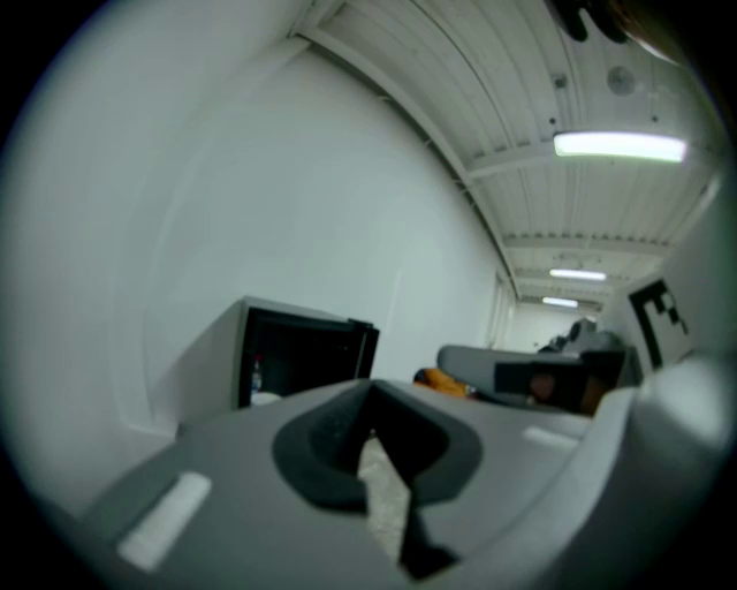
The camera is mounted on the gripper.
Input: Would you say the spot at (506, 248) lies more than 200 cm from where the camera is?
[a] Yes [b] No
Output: [a] Yes
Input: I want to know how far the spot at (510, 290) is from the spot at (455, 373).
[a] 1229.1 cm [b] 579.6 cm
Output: [b] 579.6 cm
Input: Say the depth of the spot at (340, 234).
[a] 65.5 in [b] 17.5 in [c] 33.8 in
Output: [c] 33.8 in
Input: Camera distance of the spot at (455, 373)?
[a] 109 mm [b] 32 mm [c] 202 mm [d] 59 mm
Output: [a] 109 mm
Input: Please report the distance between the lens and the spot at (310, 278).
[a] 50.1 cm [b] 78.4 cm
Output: [b] 78.4 cm
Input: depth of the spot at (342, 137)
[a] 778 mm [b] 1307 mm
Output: [a] 778 mm
